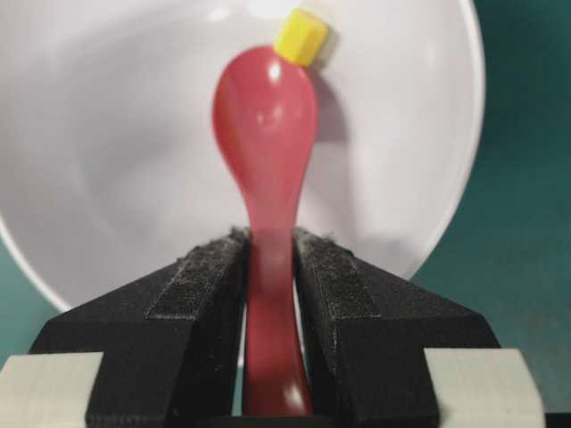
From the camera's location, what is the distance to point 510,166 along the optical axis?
0.737 ft

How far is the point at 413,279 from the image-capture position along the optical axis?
23.3 centimetres

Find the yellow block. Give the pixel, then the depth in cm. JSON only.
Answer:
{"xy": [302, 35], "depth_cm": 20.0}

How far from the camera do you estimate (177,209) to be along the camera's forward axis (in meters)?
0.23

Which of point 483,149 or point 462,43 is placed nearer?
point 462,43

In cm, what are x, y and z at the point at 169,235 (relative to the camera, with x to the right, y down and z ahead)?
(-4.5, 0.5, 22.9)

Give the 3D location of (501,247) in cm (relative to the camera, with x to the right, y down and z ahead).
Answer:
(8.6, 1.0, 22.6)

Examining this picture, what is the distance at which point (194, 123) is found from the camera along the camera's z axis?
23.3cm

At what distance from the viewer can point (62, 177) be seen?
20.9 cm

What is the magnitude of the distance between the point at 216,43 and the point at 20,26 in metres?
0.07

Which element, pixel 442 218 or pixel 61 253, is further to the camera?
pixel 61 253

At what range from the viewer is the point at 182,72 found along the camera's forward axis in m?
0.23

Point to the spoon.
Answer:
(265,117)

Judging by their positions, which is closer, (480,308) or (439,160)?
(439,160)

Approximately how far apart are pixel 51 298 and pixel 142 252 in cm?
4.4

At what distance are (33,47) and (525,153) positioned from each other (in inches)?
7.20

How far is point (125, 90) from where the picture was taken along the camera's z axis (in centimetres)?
22.3

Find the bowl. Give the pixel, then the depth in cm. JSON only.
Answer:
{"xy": [117, 160], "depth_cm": 22.6}

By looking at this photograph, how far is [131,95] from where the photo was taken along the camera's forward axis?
225 millimetres

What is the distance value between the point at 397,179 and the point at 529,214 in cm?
6.6
